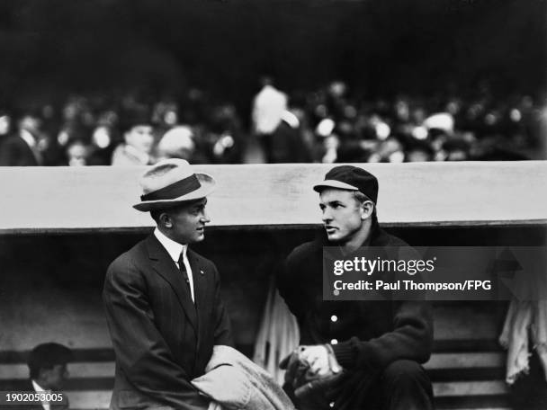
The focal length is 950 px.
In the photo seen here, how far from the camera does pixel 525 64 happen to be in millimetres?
4809

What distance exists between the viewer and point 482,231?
4.22 m

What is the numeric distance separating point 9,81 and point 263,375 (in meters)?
2.06

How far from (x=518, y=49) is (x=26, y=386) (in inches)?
112

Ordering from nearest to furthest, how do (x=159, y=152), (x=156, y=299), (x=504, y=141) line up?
1. (x=156, y=299)
2. (x=159, y=152)
3. (x=504, y=141)

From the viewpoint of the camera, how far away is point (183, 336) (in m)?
3.92

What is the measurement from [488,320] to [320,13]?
1.80 metres

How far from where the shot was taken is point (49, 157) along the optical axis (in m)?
6.47

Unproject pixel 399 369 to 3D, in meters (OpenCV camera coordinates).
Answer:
(0.53, 0.69, 3.97)

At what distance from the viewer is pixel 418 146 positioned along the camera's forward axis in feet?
20.9

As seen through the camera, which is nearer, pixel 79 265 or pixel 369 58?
pixel 79 265

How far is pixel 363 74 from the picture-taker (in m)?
6.55

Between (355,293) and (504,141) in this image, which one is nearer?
(355,293)

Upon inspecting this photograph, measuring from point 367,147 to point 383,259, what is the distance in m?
2.32

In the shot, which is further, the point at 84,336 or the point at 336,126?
the point at 336,126

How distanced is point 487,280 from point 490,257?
11 cm

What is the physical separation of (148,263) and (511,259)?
1609 millimetres

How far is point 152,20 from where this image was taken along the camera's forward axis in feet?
16.1

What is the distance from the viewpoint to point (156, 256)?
3953mm

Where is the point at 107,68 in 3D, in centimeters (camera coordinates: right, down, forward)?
(-94, -77, 536)

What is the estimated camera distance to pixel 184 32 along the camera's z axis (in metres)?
5.09

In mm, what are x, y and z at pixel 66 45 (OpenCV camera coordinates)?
(-1129, -869, 5176)

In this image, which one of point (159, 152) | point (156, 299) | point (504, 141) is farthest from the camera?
point (504, 141)
